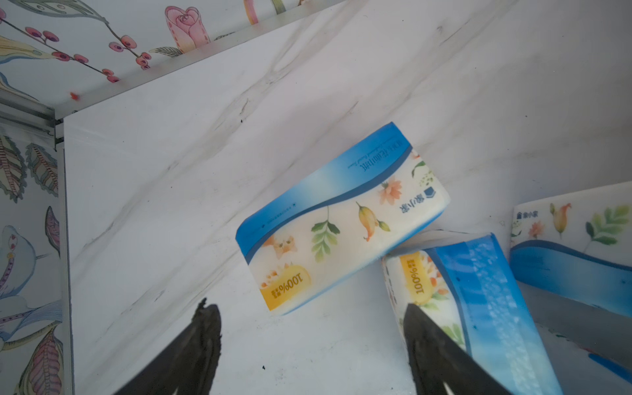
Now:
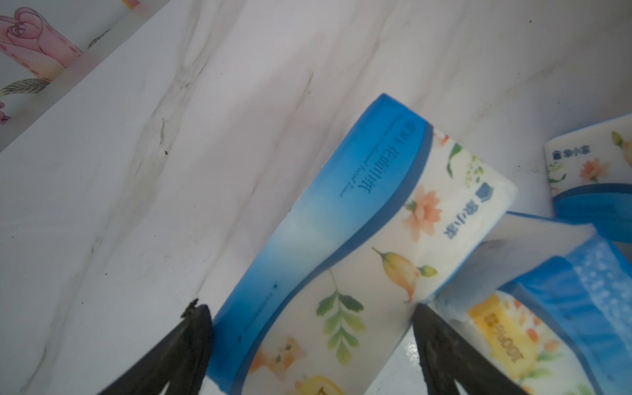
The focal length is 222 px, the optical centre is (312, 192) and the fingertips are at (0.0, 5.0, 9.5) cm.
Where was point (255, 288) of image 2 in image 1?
[282, 202]
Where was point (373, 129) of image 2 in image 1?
[378, 138]
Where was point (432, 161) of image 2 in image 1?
[404, 165]
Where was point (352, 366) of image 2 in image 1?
[322, 266]
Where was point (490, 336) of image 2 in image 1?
[407, 272]
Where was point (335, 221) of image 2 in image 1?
[340, 180]
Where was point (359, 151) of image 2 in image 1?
[367, 147]
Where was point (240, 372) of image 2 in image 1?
[257, 243]
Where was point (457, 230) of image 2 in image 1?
[408, 209]
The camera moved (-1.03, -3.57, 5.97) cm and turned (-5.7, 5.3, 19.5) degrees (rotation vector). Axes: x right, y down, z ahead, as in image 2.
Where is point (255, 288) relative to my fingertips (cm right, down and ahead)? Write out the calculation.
Same point in image 1: (282, 202)
Lens distortion: small
With the camera's turn undone = (282, 202) rotated by (5.7, -5.3, -19.5) degrees = (263, 193)
Disparity in y = 193 - 288 = -95 px
Pixels from centre = 193 - 192 = 1 px
Depth = (focal length × move down - pixels from centre × move ahead) / disparity = (222 × (-3.57) - 1 × 5.97) / (-95) = (-792.54 - 5.97) / (-95) = -798.51 / (-95) = 8.4 cm
Right of the camera ≈ -2.2 cm
Down from the camera ≈ 3.4 cm
From the fingertips = (right, down, depth) - fingertips = (-2.2, 3.4, 8.4) - (0.0, 5.0, 9.5) = (-2.2, -1.6, -1.1) cm
Would the fingertips close on that exact spot? no
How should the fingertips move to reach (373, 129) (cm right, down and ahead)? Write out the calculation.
Same point in image 1: (378, 138)
Lens distortion: small
With the camera's turn undone = (378, 138) rotated by (5.7, -5.3, -19.5) degrees = (333, 100)
Disparity in x = 333 - 373 = -40 px
Pixels from centre = 333 - 312 = 21 px
Depth = (focal length × move right - pixels from centre × move ahead) / disparity = (222 × (-1.03) - 21 × 5.97) / (-40) = (-228.66 - 125.37) / (-40) = -354.03 / (-40) = 8.9 cm
Right of the camera ≈ 2.4 cm
Down from the camera ≈ -2.3 cm
From the fingertips = (right, down, depth) - fingertips = (2.4, -2.3, 8.9) - (0.0, 5.0, 9.5) = (2.4, -7.3, -0.6) cm
Would the fingertips close on that exact spot? no
